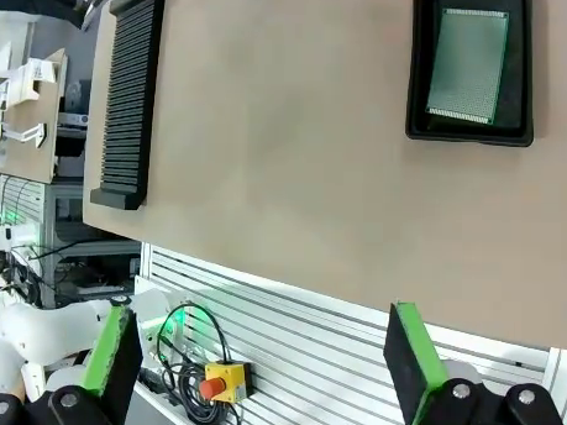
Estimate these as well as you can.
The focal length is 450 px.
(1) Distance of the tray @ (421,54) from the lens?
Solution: 447 millimetres
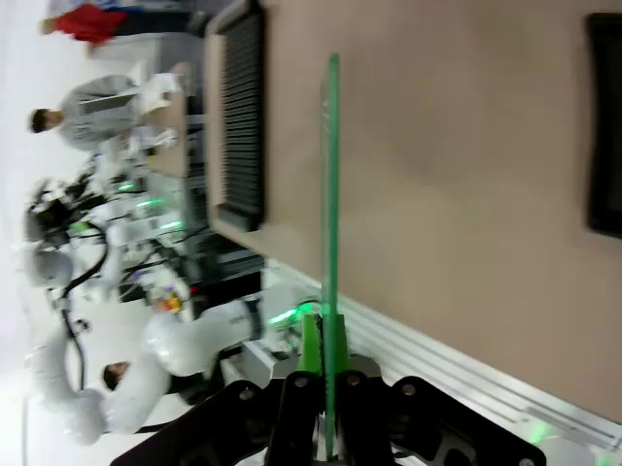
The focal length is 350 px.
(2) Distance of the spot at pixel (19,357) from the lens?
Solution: 3157 millimetres
